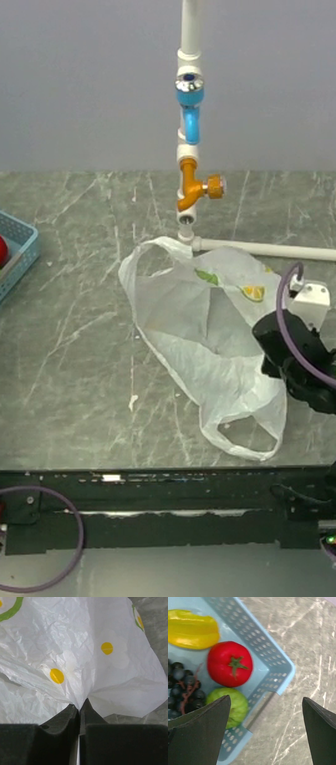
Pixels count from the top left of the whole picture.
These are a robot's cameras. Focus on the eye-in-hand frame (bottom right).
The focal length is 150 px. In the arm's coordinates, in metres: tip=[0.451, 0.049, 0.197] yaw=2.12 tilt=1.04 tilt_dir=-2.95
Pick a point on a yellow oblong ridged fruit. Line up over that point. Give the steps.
Yellow oblong ridged fruit: at (185, 629)
Where the gripper would land: (233, 695)
Gap right in the picture ≈ -0.073 m
Gap up in the picture ≈ 0.101 m
Picture right, in the arm's axes = (cos(yaw), sin(yaw)) = (cos(2.12), sin(2.12)) = (-0.522, 0.853)
Picture up, in the arm's axes = (-sin(yaw), cos(yaw)) = (-0.853, -0.522)
Move = gap right × picture right + gap up × picture up = -0.073 × (-0.522, 0.853) + 0.101 × (-0.853, -0.522) = (-0.048, -0.115) m
Target = tip + move = (0.451, 0.049) + (-0.048, -0.115) = (0.403, -0.066) m
Distance to move = √((-0.048)² + (-0.115)²) = 0.125 m
Lined up already (within 0.02 m)? 0.125 ≥ 0.02, so no
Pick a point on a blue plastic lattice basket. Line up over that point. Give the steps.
Blue plastic lattice basket: at (278, 672)
Where the gripper would land: (233, 695)
Gap right in the picture ≈ 0.099 m
Gap up in the picture ≈ 0.046 m
Picture right, in the arm's axes = (cos(yaw), sin(yaw)) = (cos(2.12), sin(2.12)) = (-0.522, 0.853)
Picture up, in the arm's axes = (-sin(yaw), cos(yaw)) = (-0.853, -0.522)
Move = gap right × picture right + gap up × picture up = 0.099 × (-0.522, 0.853) + 0.046 × (-0.853, -0.522) = (-0.091, 0.060) m
Target = tip + move = (0.451, 0.049) + (-0.091, 0.060) = (0.360, 0.109) m
Distance to move = √((-0.091)² + 0.060²) = 0.109 m
Lined up already (within 0.02 m)? 0.109 ≥ 0.02, so no
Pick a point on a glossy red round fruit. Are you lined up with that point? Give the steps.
Glossy red round fruit: at (229, 663)
Where the gripper would land: (233, 695)
Gap right in the picture ≈ -0.008 m
Gap up in the picture ≈ 0.052 m
Picture right, in the arm's axes = (cos(yaw), sin(yaw)) = (cos(2.12), sin(2.12)) = (-0.522, 0.853)
Picture up, in the arm's axes = (-sin(yaw), cos(yaw)) = (-0.853, -0.522)
Move = gap right × picture right + gap up × picture up = -0.008 × (-0.522, 0.853) + 0.052 × (-0.853, -0.522) = (-0.040, -0.034) m
Target = tip + move = (0.451, 0.049) + (-0.040, -0.034) = (0.411, 0.015) m
Distance to move = √((-0.040)² + (-0.034)²) = 0.052 m
Lined up (within 0.02 m)? 0.052 ≥ 0.02, so no
